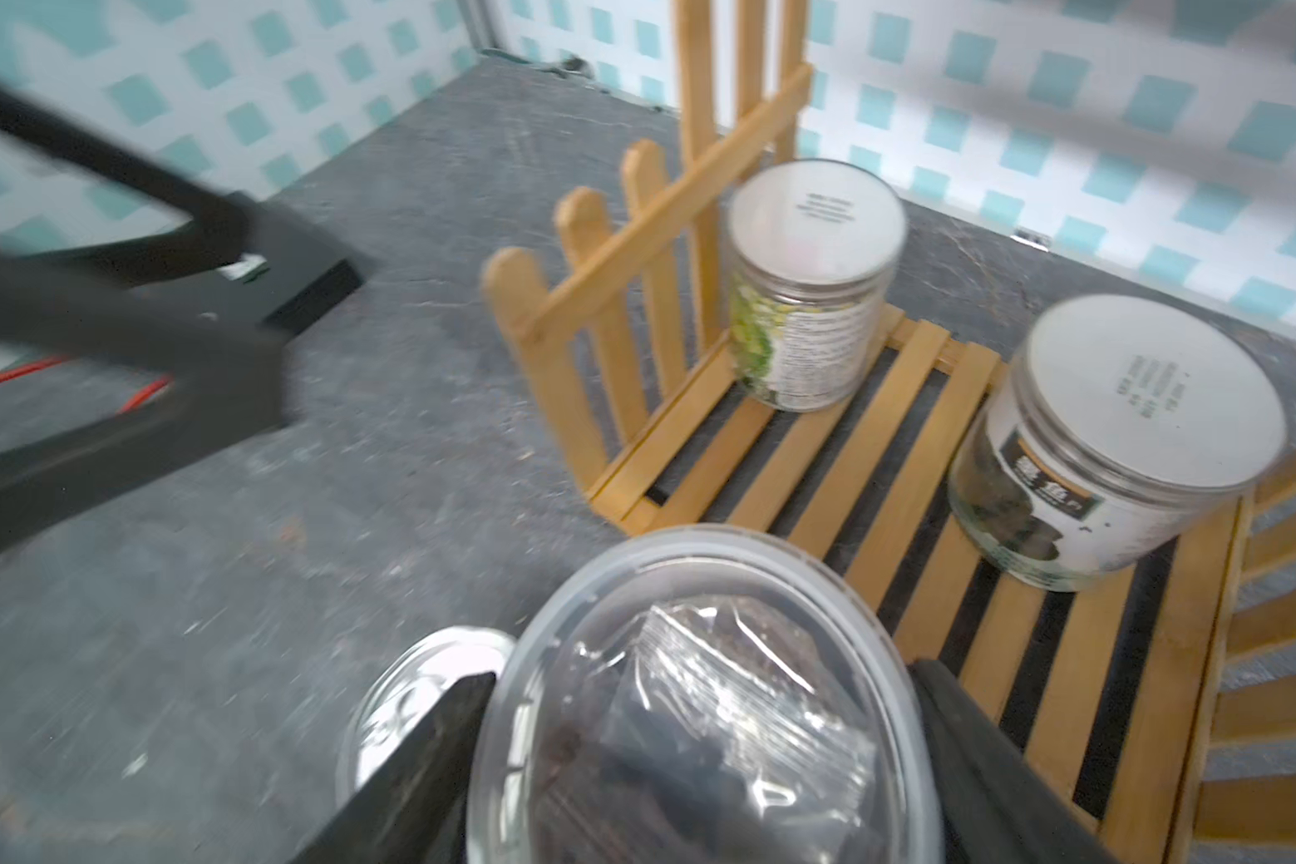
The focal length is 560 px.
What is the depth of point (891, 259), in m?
0.254
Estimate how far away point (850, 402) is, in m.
0.345
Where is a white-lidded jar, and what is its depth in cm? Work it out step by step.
Location: (815, 214)
Opposite edges: (731, 284), (888, 284)
Size in the image = 888 − 731 = 157 px
Real size ≈ 7.4 cm
Depth = focal length × real size ÷ size in the image = 560 × 7.4 ÷ 157 = 26.4 cm
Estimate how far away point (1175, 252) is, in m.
0.408
